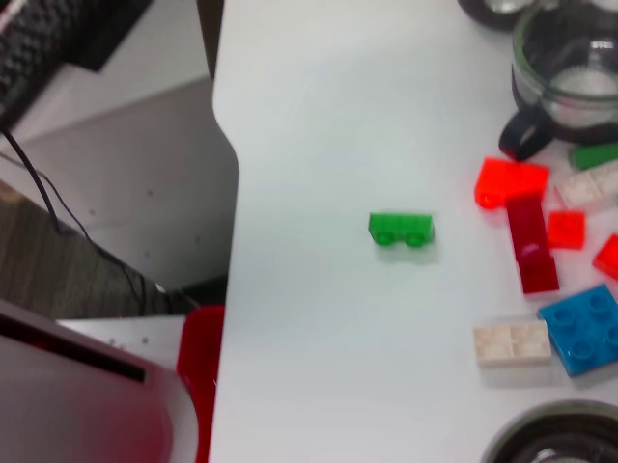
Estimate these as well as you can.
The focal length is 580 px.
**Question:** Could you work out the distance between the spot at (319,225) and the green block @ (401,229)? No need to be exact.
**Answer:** 50 mm

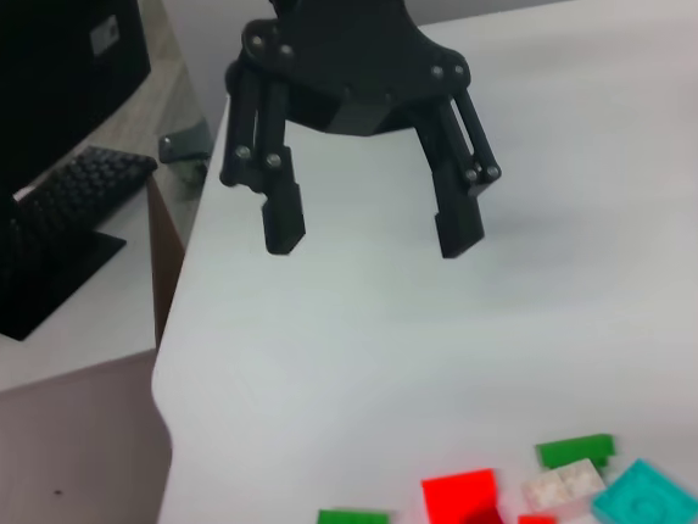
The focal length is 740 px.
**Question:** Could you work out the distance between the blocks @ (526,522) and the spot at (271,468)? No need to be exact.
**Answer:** 124 mm

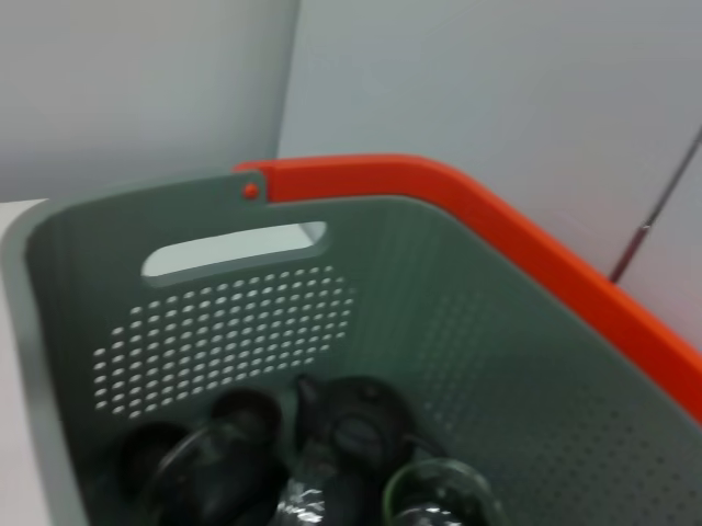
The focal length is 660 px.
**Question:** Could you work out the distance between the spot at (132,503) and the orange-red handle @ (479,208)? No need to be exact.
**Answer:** 262 mm

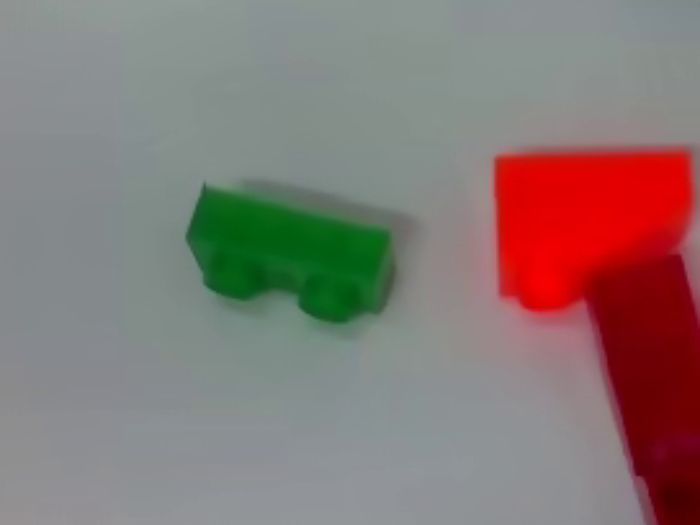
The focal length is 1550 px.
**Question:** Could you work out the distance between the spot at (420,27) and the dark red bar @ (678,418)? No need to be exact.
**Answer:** 86 mm

